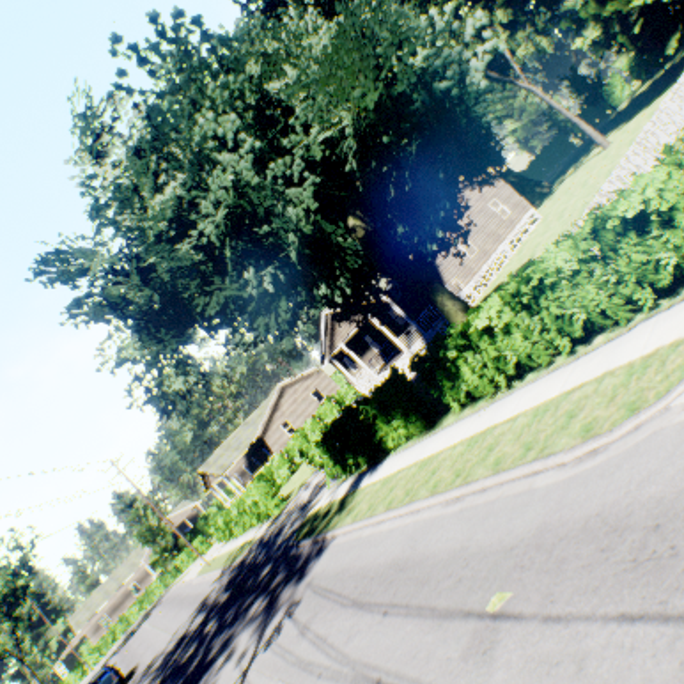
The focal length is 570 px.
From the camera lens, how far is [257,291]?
13154 mm

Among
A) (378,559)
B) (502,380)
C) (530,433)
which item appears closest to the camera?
(530,433)

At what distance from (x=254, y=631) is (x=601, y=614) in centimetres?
1499

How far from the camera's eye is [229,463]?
191ft

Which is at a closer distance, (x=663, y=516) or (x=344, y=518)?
(x=663, y=516)

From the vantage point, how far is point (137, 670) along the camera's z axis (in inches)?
1445

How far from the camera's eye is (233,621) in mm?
23232

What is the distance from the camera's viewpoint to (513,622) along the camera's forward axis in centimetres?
772

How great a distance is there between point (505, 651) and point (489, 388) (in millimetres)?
8992

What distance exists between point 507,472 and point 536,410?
179cm

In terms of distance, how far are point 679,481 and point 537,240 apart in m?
28.6

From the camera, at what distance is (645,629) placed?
19.0ft

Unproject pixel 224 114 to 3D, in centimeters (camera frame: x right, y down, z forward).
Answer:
(-309, -600, 1407)

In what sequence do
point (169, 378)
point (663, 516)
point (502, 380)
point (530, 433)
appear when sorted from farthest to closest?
point (169, 378), point (502, 380), point (530, 433), point (663, 516)

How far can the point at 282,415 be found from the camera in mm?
61830

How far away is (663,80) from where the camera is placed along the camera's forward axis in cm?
4297

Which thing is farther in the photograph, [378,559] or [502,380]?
[502,380]

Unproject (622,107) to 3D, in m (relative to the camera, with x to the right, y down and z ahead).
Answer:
(29.71, -25.01, 57.19)

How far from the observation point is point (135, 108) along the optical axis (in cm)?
1381

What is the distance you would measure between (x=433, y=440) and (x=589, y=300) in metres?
7.33

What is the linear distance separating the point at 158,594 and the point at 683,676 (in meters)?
79.4

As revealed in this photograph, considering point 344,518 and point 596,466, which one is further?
point 344,518

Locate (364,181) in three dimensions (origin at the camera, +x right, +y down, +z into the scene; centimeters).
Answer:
(52, -383, 1295)
